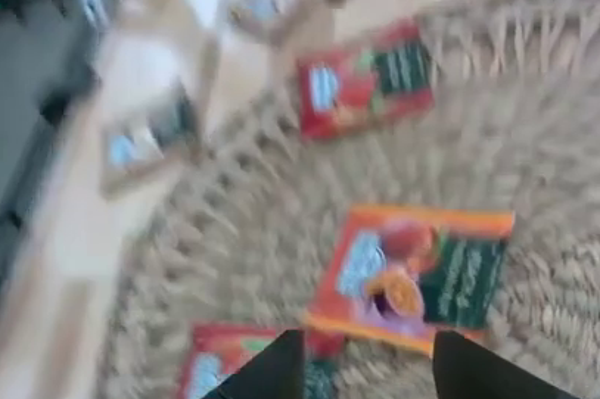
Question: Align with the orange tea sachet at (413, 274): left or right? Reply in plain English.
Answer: To line up with the orange tea sachet at (413, 274), the gripper must shift right.

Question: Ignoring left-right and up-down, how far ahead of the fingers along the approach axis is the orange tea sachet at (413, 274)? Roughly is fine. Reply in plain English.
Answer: The axial distance from the jaws to the orange tea sachet at (413, 274) is 0.09 metres.

